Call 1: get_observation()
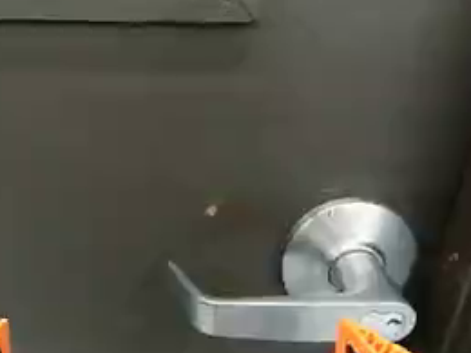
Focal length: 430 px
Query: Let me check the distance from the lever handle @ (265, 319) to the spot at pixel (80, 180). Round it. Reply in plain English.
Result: They're about 14 cm apart.
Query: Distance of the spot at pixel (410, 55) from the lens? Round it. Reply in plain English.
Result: The depth is 27 cm.
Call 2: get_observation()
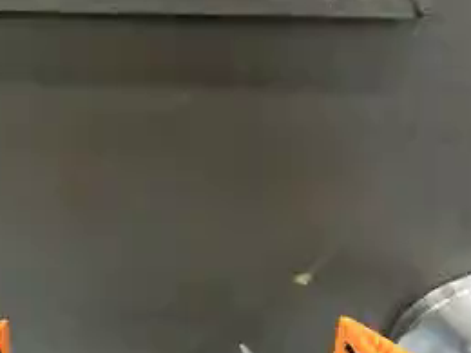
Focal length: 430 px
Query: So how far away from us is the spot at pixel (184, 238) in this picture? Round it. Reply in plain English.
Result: I'd estimate 21 cm.
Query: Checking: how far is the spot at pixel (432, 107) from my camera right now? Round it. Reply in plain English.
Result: Approximately 19 cm.
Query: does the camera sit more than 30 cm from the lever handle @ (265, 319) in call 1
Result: No
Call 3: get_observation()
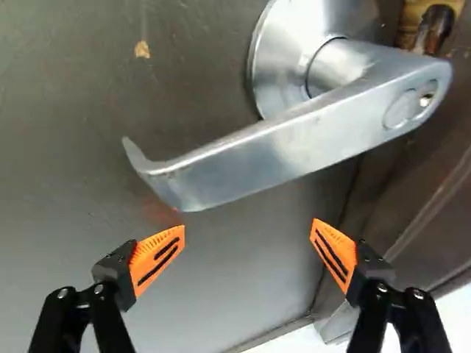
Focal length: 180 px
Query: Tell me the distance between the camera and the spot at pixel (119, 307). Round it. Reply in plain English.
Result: Its depth is about 9 cm.
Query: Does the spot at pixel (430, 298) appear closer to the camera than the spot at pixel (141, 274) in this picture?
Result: Yes
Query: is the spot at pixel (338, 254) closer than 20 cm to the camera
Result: Yes
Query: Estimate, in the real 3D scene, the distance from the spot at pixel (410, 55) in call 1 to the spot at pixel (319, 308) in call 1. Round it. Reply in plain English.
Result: ~15 cm
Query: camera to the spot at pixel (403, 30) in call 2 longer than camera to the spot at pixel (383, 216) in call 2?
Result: No
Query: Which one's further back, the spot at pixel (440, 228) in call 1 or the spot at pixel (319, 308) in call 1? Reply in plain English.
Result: Farther: the spot at pixel (440, 228) in call 1
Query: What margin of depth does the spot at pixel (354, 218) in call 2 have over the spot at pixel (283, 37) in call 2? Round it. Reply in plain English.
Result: Roughly 3 cm.
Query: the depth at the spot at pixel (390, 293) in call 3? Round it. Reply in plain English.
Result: Somewhere near 10 cm.
